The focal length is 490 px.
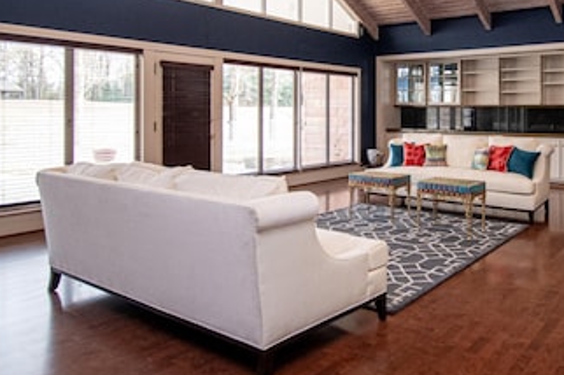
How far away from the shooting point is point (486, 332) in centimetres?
287

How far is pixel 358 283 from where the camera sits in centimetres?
296

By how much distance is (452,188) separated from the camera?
5028 mm

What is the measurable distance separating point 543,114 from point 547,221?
12.6 feet

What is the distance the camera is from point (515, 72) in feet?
27.8

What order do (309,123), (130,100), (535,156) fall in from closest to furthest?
(535,156) < (130,100) < (309,123)

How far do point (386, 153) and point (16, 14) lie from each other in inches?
265

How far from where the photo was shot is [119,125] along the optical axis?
21.7 feet

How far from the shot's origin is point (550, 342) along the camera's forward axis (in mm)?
2667

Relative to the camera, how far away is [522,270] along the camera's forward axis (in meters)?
3.81

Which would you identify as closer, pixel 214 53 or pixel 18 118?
pixel 18 118

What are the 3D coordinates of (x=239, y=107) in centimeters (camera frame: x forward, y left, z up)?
(794, 63, 130)

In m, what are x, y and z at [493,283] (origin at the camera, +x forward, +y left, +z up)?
(3.60, -1.60, -0.72)

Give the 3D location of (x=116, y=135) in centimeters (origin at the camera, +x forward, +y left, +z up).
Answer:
(660, 200, 70)

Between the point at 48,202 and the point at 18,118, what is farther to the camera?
the point at 18,118

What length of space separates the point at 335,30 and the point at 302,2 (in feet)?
3.06

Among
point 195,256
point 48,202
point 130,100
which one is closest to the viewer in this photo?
point 195,256

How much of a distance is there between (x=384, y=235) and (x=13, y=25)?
14.8ft

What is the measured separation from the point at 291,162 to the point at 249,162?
36.6 inches

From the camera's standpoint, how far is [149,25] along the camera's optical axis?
6.61 m

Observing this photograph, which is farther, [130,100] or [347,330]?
[130,100]

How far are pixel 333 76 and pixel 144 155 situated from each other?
4.10 meters

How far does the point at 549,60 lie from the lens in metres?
8.05
